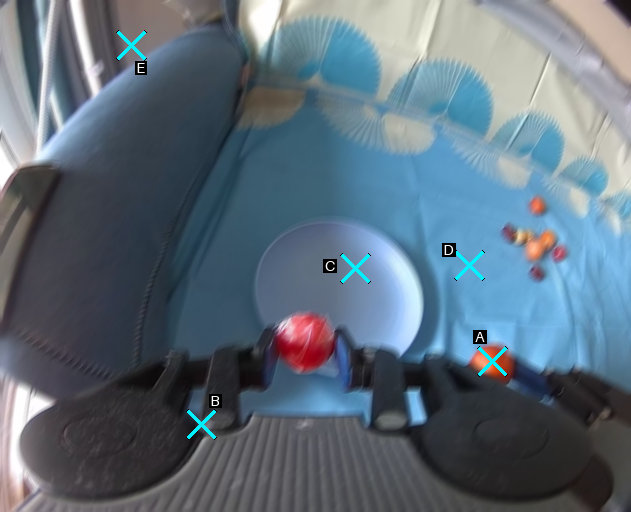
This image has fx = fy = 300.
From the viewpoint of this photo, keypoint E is 59 cm away.
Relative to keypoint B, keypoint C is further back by 30 cm.
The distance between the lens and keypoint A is 16 cm.
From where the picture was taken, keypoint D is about 40 cm away.
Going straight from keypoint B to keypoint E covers 102 cm.
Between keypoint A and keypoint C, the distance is 22 cm.
